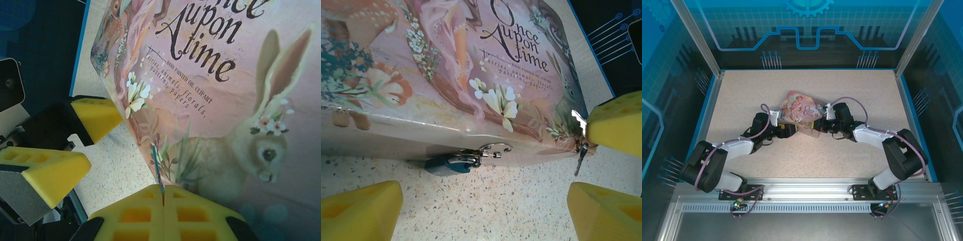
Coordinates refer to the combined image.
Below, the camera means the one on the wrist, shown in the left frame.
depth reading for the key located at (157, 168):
11.5 cm
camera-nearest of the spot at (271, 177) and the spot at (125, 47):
the spot at (271, 177)
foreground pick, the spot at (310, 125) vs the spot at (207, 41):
the spot at (310, 125)
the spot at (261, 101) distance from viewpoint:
7.5 cm
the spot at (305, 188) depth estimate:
6.2 cm
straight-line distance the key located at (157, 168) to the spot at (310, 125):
7.7 cm
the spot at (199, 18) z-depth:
10.5 cm
